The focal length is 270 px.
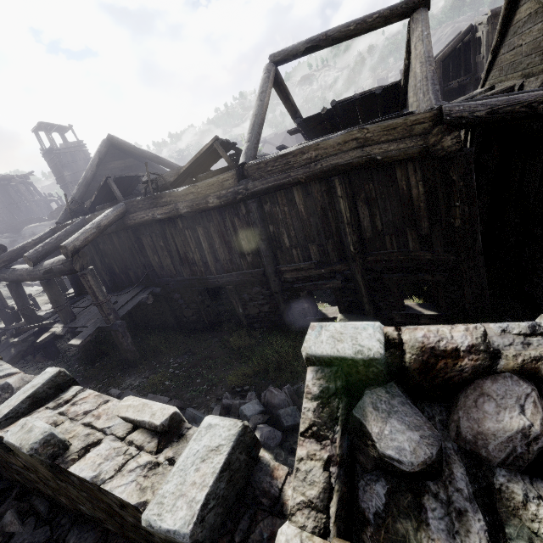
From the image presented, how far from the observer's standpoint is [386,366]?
151cm

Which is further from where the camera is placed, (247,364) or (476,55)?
(476,55)

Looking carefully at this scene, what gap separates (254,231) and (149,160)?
10.4 m

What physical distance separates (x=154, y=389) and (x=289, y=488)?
6.53 m

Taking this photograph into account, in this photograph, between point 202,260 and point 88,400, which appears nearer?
point 88,400

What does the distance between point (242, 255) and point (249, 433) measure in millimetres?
6312

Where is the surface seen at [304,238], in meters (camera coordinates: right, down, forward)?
(0.89, -0.89, 7.37)

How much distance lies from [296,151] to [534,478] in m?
6.51

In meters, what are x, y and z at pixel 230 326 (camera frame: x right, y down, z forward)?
(-1.49, 1.98, 9.84)

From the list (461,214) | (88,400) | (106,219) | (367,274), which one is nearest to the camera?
(88,400)

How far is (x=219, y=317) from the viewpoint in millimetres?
10969

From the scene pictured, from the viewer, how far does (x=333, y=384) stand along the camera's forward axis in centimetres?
155

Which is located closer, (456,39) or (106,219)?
(106,219)

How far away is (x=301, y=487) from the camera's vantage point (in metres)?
1.32

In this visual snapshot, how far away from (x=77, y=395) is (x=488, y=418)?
3.79 m

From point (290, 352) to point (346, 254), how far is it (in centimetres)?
291

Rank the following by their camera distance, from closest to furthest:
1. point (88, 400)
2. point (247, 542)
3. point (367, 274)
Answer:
point (247, 542)
point (88, 400)
point (367, 274)

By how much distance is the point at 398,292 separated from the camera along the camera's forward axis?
7.06 meters

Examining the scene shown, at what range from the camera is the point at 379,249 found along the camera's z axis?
6789 millimetres

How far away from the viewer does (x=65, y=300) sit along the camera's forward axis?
9383mm

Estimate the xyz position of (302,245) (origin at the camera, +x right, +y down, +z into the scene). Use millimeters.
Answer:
(853, -713, 7477)

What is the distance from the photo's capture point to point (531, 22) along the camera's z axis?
6.97 meters

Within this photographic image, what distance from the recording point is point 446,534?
3.75 ft
